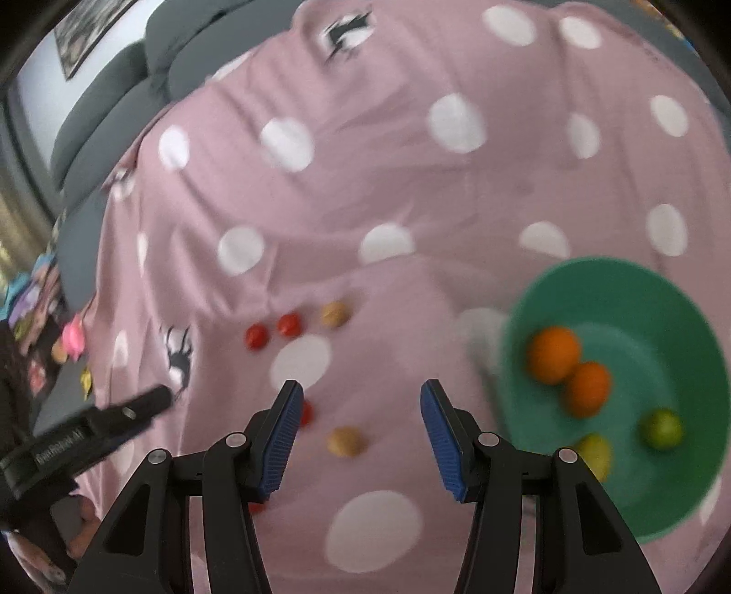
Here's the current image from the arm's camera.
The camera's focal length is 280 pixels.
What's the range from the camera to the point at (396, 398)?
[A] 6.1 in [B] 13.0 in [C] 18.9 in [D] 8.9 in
D
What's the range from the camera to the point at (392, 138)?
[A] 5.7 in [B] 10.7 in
B
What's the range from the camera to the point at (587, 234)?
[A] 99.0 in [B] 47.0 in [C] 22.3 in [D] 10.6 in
D
